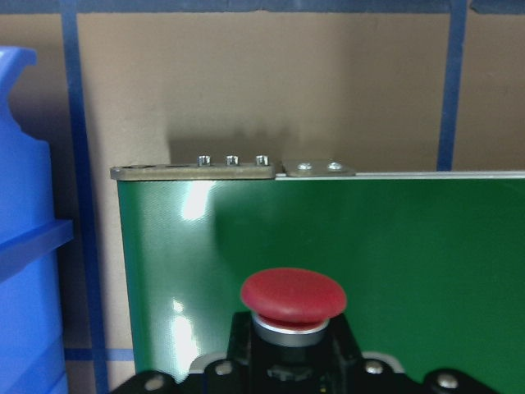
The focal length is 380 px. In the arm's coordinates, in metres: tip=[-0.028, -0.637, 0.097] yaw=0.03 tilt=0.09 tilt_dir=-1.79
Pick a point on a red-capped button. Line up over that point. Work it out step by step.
Red-capped button: pixel (296, 295)
Going straight down, the gripper lands at: (294, 334)
Error right in the picture ≈ 0.001 m
Error up in the picture ≈ 0.024 m
Picture right, in the arm's axes = (cos(yaw), sin(yaw)) = (cos(0.03), sin(0.03)) = (1.000, 0.030)
Picture up, in the arm's axes = (-sin(yaw), cos(yaw)) = (-0.030, 1.000)
Move = error right × picture right + error up × picture up = 0.001 × (1.000, 0.030) + 0.024 × (-0.030, 1.000) = (0.000, 0.024) m
New position = tip + move = (-0.028, -0.637) + (0.000, 0.024) = (-0.028, -0.613) m
Distance to move = √(0.000² + 0.024²) = 0.024 m
Already lined up (within 0.02 m)? 0.024 ≥ 0.02, so no
